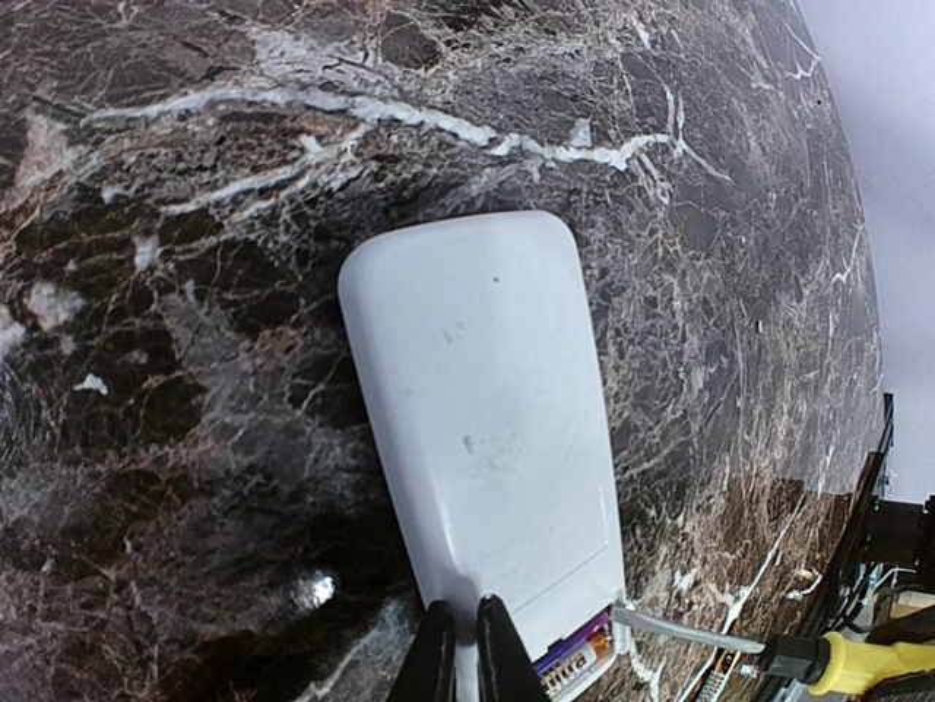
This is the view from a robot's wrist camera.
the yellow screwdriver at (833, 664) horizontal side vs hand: right
